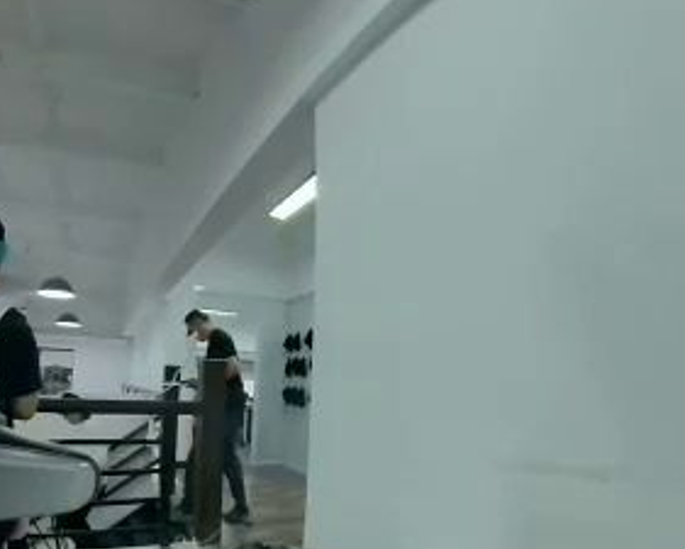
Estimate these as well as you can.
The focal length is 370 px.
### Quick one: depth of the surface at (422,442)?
The depth is 67.9 centimetres.

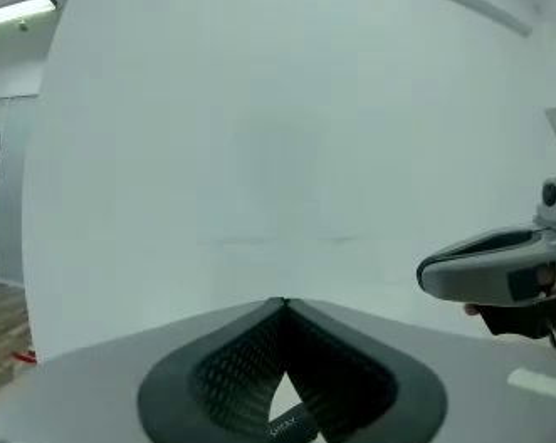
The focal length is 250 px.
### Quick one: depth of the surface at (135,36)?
The depth is 57.7 centimetres.

